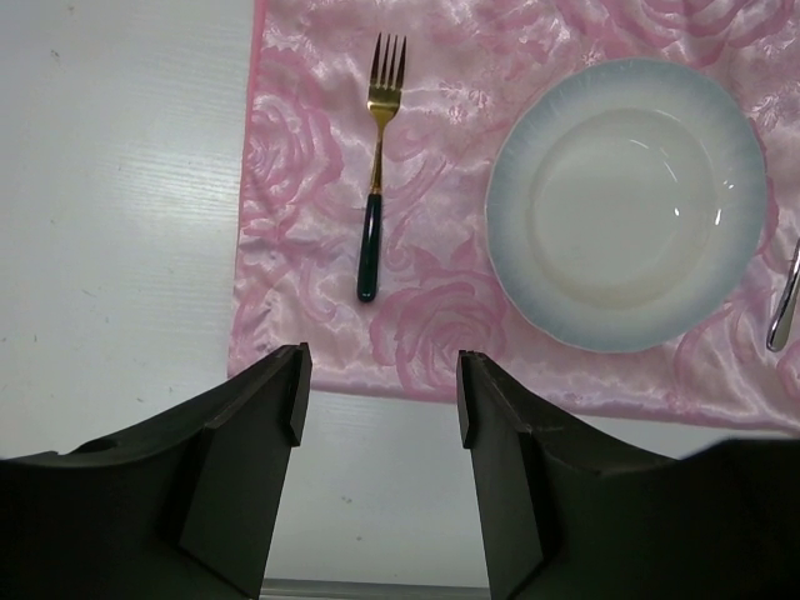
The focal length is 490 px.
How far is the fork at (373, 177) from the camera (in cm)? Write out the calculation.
True span: about 19.0 cm
Endpoints: (359, 298), (391, 38)
Span in pixels = sqrt((391 - 359)^2 + (298 - 38)^2) = 262 px
Depth = focal length * true span / span in pixels = 490 * 19.0 / 262 = 35.5 cm
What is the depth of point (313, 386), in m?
0.394
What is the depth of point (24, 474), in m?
0.044
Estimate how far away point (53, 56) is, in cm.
33.8
